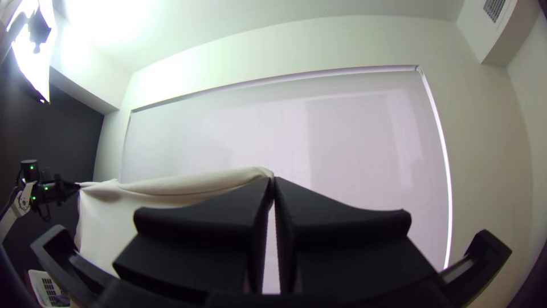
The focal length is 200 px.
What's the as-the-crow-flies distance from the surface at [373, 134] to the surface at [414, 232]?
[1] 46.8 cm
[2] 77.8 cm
[1] 46.8 cm
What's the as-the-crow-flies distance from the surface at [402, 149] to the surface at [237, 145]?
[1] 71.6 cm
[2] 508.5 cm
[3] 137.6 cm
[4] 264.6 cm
[1] 71.6 cm
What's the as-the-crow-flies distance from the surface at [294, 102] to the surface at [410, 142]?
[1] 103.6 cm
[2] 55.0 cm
[2] 55.0 cm
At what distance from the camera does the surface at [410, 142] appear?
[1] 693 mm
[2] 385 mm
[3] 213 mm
[1] 693 mm
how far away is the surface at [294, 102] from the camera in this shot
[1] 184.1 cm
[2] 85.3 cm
[2] 85.3 cm
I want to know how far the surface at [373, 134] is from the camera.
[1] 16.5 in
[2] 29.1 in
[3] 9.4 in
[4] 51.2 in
[2] 29.1 in
